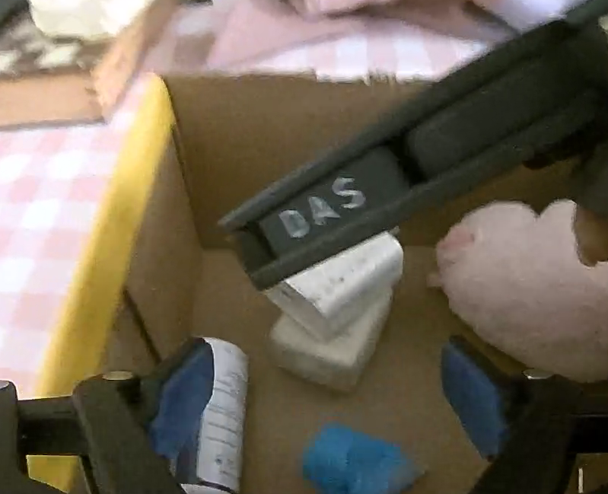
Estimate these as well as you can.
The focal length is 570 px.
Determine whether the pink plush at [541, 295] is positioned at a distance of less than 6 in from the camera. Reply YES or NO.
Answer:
NO
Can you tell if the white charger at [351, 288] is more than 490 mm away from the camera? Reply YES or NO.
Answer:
NO
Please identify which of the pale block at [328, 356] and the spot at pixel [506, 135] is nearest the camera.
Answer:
The spot at pixel [506, 135]
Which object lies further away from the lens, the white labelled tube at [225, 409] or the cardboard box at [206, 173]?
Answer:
The cardboard box
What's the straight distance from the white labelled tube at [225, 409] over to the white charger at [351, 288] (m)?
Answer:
0.073 m
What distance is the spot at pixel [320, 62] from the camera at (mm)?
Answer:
459 mm
